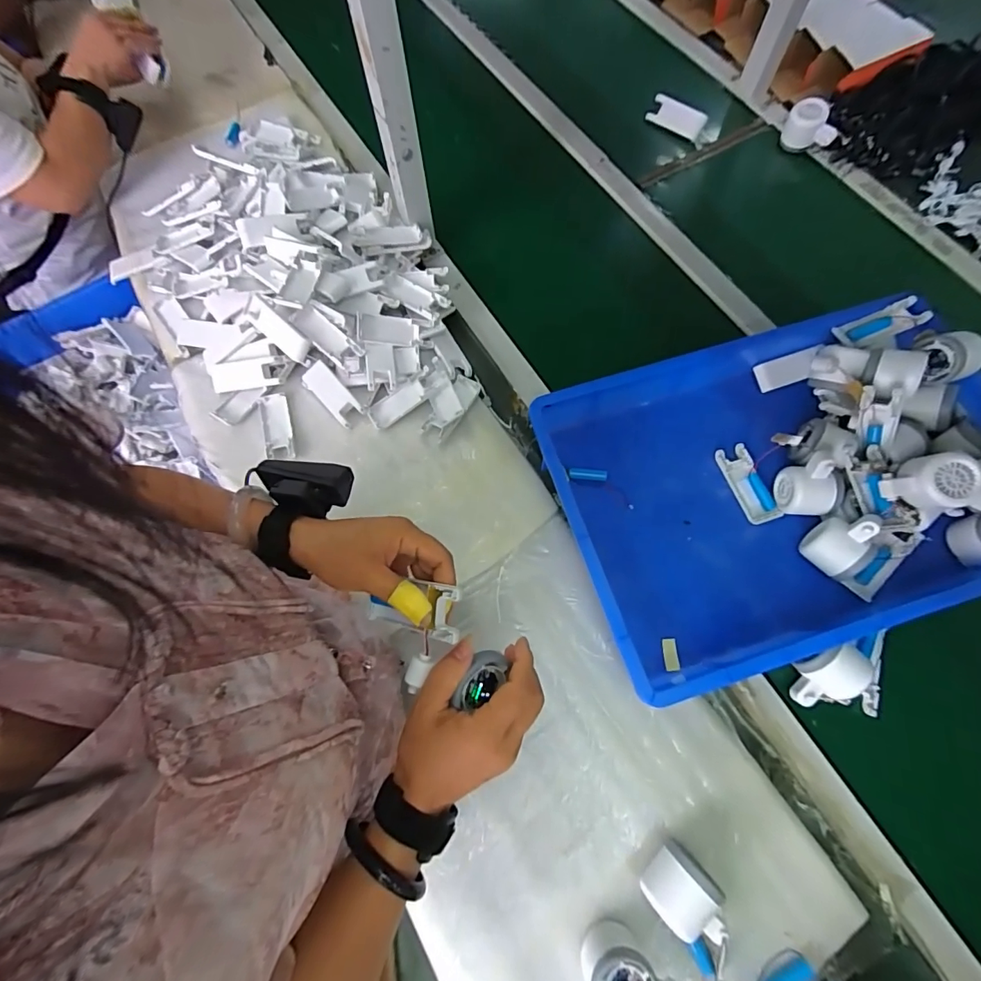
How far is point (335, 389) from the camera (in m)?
0.642
